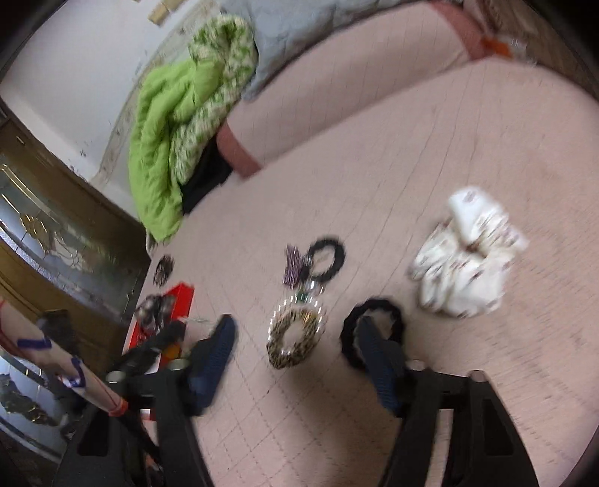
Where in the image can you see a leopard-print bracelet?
(294, 342)

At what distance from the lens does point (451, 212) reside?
12.5 cm

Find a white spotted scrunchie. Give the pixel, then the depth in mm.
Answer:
(468,258), 114 mm

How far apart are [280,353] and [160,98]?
2.541 feet

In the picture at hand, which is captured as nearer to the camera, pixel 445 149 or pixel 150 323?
pixel 445 149

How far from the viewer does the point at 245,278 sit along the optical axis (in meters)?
0.322

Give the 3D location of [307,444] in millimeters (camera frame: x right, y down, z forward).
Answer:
(10, 147, 137)

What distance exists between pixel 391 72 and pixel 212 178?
0.600 m

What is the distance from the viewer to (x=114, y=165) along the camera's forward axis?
2.921 feet

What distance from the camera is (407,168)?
232 mm

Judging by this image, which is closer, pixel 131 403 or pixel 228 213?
pixel 131 403

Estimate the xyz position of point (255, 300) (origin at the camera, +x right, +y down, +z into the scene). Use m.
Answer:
(-0.050, 0.053, 0.281)

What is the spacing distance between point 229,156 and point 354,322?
581mm

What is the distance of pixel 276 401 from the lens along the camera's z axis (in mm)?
181

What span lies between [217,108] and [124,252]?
0.995 m

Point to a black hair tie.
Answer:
(374,329)

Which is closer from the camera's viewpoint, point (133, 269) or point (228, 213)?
point (228, 213)

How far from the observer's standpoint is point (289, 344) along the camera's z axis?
212 mm

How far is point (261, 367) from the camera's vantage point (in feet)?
0.710

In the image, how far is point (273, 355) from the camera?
216 millimetres
